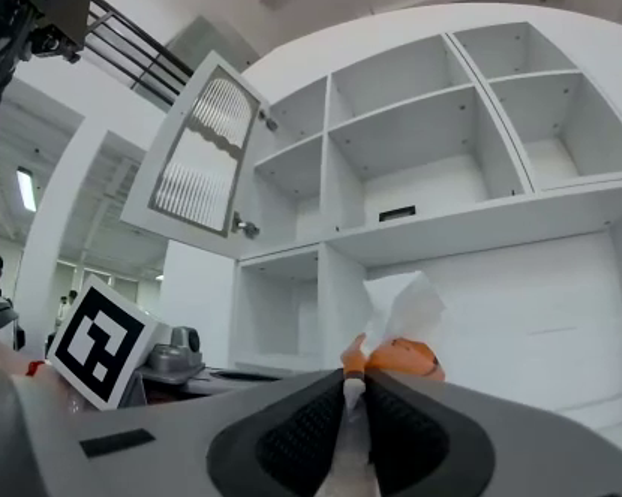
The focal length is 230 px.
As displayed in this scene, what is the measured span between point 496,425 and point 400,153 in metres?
0.703

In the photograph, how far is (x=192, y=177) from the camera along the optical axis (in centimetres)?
55.9

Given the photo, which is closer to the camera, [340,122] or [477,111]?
[477,111]

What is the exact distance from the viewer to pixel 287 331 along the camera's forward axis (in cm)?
69.8

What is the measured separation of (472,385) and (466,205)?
42.9 centimetres

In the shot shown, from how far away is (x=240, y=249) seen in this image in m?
0.637

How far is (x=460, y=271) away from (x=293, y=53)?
220.6cm

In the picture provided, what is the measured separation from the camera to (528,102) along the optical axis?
0.346 m

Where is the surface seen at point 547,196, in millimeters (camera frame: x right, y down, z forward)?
(368, -90, 235)

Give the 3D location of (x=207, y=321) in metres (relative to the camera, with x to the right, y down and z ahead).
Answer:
(-0.516, 0.348, 1.072)

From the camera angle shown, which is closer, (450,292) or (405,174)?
(450,292)

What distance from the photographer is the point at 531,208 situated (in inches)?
10.67

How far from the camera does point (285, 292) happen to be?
73.2cm

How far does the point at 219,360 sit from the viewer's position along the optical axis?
94.5 cm

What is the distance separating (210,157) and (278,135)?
0.357 metres

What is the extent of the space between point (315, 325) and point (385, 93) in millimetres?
863

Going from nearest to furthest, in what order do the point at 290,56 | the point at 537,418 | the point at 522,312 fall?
the point at 537,418 < the point at 522,312 < the point at 290,56

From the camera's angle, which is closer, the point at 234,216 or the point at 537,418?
the point at 537,418

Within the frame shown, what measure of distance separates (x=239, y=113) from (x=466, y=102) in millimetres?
689

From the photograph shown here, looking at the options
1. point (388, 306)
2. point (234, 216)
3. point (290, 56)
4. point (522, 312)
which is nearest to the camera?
point (388, 306)

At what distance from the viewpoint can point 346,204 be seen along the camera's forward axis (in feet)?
1.996

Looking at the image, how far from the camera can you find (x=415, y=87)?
0.669 meters

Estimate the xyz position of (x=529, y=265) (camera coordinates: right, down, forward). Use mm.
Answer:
(524, 38, 390)
